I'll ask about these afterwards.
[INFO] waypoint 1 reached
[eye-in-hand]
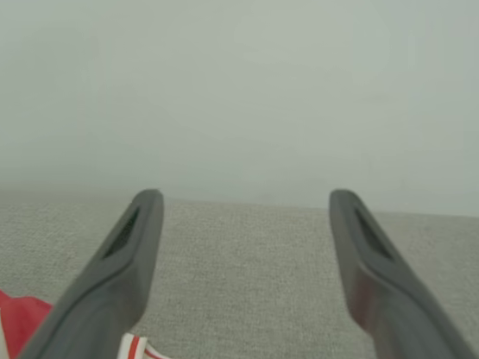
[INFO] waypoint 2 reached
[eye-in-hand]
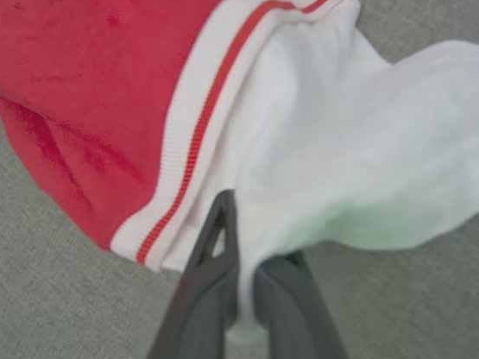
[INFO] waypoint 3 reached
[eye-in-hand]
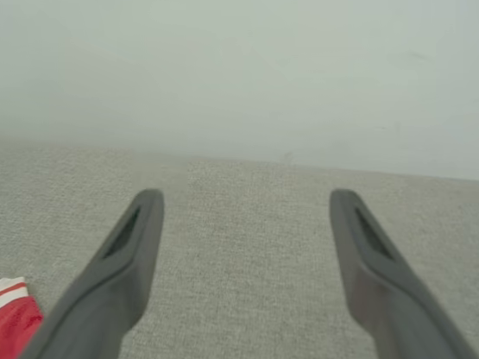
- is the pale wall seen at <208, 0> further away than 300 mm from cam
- yes
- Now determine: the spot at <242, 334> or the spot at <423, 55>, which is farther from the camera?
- Depth comparison of the spot at <242, 334> and the spot at <423, 55>: the farther is the spot at <423, 55>.
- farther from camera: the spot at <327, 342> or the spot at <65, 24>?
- For the spot at <327, 342> versus the spot at <65, 24>, the deeper object is the spot at <65, 24>.
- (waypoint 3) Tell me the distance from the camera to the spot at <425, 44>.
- In camera coordinates, the spot at <425, 44> has a depth of 519 mm.
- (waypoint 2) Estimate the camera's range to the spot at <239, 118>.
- The camera depth at the spot at <239, 118> is 147 mm.
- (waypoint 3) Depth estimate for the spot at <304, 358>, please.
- The spot at <304, 358> appears at a camera distance of 222 mm.
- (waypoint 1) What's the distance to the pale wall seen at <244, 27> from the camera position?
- Measured from the camera, the pale wall seen at <244, 27> is 540 mm away.
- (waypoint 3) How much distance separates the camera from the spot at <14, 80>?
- From where the picture was taken, the spot at <14, 80> is about 634 mm away.
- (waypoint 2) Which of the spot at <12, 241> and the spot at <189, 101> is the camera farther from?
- Of the two, the spot at <12, 241> and the spot at <189, 101>, the farther is the spot at <12, 241>.
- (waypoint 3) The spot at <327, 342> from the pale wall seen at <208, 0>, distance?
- The spot at <327, 342> and the pale wall seen at <208, 0> are 447 mm apart.
